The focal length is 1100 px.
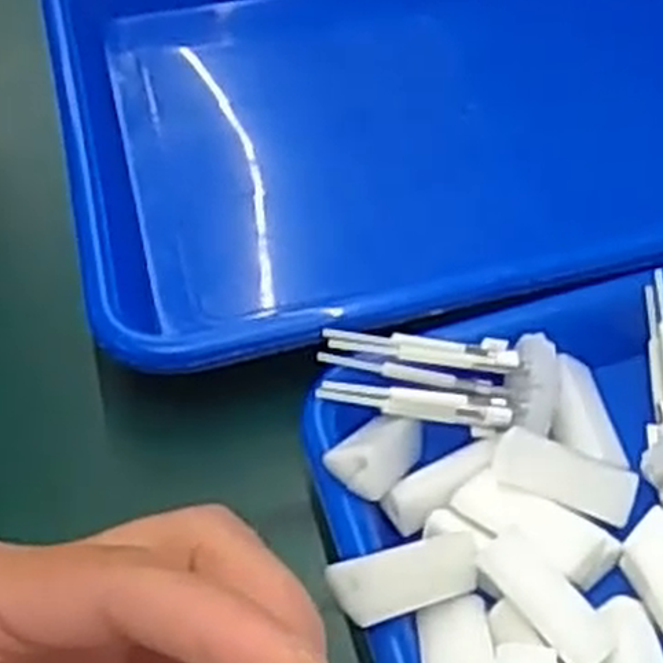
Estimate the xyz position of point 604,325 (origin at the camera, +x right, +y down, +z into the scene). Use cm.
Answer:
(9.8, -0.2, 38.9)

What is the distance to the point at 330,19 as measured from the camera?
1.833ft

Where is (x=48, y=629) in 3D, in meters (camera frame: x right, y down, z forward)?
(-0.050, 0.054, 0.207)

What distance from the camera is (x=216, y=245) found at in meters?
0.443

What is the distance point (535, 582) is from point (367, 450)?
0.064 metres

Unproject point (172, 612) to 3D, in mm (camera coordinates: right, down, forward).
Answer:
(-27, 48, 193)

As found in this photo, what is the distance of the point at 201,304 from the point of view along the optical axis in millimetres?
417

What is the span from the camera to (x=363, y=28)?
56.5 centimetres

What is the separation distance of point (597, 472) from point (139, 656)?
0.520 ft

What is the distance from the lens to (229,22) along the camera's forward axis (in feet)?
1.796

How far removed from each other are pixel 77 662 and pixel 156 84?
341 mm

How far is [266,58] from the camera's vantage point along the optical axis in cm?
56.3

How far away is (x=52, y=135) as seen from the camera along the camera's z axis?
20.83 inches

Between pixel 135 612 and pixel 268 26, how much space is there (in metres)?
0.407

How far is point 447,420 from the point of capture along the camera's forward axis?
359mm

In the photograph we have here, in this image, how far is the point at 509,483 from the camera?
0.335 m

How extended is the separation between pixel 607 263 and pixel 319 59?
24.0 cm
